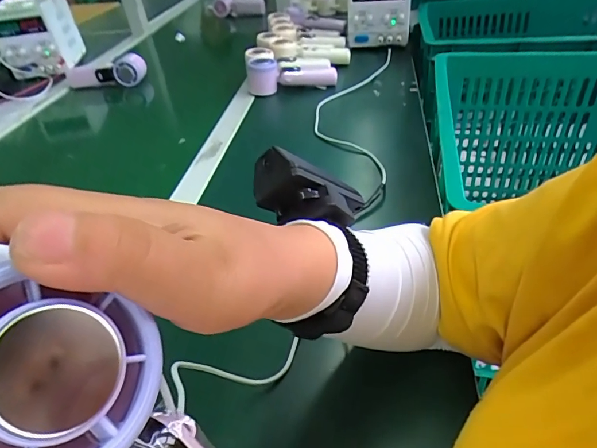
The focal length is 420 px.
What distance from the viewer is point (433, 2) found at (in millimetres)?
1103

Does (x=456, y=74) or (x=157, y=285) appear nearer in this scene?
(x=157, y=285)

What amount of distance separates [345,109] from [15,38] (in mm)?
811

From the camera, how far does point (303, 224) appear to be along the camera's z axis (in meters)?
0.215

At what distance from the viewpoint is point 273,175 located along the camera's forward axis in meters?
0.227

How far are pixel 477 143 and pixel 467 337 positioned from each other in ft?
2.028

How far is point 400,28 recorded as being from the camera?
0.884 metres

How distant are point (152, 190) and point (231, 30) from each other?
0.668m

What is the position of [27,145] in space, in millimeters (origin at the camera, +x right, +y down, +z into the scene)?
(-724, -211, 1116)

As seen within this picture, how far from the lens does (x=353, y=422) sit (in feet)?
1.115

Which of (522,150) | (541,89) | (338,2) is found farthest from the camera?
(338,2)

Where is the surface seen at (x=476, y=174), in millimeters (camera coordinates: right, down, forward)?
(363, -102, 853)

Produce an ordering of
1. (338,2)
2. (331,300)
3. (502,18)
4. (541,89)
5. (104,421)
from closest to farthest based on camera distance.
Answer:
(104,421), (331,300), (541,89), (502,18), (338,2)

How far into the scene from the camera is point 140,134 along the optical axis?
1.298m

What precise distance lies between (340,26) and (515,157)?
0.601 meters

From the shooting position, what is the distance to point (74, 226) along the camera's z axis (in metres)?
0.101

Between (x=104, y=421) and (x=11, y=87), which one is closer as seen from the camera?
(x=104, y=421)

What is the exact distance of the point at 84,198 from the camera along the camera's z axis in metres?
0.133

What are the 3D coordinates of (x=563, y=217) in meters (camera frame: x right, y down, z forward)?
(0.129, -0.003, 0.202)

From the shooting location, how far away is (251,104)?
32.42 inches

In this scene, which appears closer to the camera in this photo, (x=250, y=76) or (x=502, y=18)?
(x=250, y=76)

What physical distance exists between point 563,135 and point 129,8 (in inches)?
48.72

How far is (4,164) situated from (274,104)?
841 millimetres
